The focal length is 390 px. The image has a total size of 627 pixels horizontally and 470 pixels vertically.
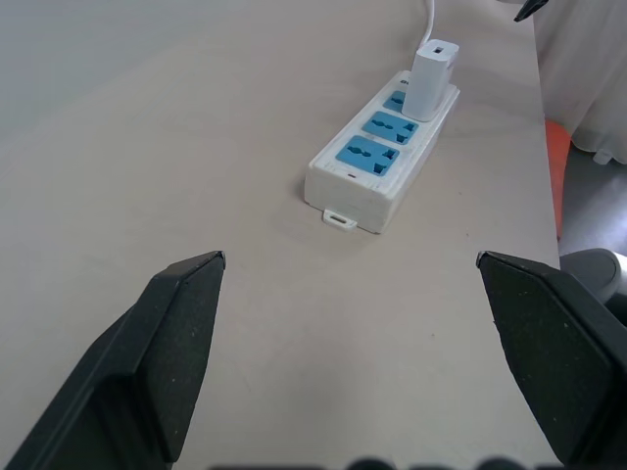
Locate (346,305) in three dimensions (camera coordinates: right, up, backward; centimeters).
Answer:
(1.8, -3.8, -21.9)

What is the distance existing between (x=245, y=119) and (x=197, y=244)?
136 mm

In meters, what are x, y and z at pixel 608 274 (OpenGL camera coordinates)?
(0.257, -0.033, -0.333)

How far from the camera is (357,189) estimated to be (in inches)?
9.27

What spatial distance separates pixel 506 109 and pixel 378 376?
1.033ft

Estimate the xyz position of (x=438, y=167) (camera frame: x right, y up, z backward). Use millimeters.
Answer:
(100, 56, -310)

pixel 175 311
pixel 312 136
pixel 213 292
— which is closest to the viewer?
pixel 175 311

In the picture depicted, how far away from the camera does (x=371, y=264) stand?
23.9 cm

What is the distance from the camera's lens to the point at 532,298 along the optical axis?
7.8 centimetres

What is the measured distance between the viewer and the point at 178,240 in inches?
9.38

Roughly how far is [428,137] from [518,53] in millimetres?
300

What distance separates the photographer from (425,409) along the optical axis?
0.598ft

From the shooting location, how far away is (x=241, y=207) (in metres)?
0.262

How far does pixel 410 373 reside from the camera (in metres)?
0.194

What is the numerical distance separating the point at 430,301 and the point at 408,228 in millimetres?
58

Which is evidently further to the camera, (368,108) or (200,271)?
(368,108)

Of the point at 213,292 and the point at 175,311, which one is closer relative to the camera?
the point at 175,311

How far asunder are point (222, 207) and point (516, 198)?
0.218 metres

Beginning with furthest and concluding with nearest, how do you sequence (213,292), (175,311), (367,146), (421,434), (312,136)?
(312,136) > (367,146) > (421,434) > (213,292) > (175,311)

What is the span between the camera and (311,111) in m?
0.344

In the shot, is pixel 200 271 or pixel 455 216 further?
pixel 455 216

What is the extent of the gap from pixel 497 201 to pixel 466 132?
88 millimetres

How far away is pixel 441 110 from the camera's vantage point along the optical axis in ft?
0.989
